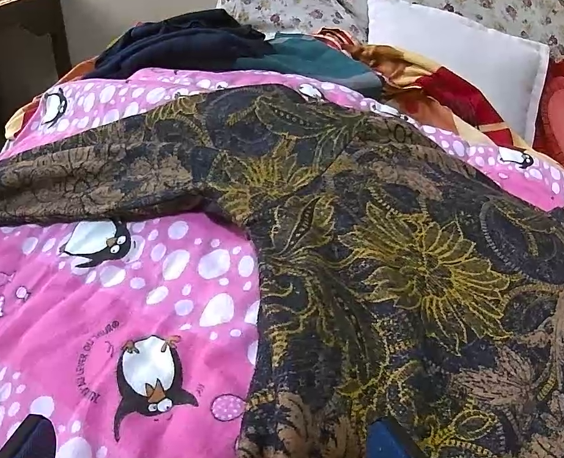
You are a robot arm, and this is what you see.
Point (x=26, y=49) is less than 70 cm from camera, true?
nope
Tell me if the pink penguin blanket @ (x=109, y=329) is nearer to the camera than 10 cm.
nope
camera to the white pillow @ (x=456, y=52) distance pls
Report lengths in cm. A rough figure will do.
It's about 63 cm away.
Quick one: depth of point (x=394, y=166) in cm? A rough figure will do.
The depth is 25 cm.
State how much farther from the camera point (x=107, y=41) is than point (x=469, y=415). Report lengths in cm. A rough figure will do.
Point (x=107, y=41) sits 121 cm further back.
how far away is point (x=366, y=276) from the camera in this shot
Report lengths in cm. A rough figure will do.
Point (x=366, y=276) sits about 19 cm away.
